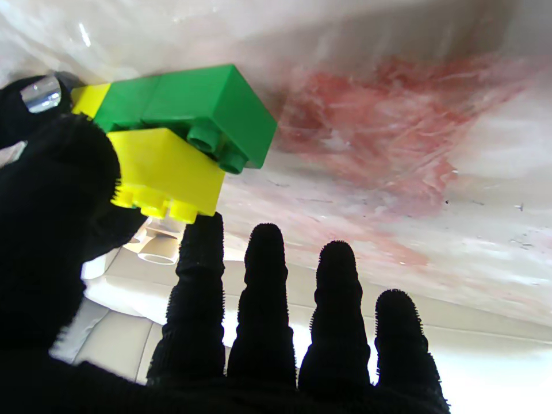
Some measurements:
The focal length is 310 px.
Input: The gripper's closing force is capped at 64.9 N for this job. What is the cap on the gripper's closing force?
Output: The closing force is capped at 64.9 N.
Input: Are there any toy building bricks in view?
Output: Yes, there are toy building bricks in view.
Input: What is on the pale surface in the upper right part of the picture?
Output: A reddish, smeared-looking patch
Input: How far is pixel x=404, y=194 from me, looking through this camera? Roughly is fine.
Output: 15 cm.
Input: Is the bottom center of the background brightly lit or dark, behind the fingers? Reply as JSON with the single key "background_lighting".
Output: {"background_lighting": "bright"}
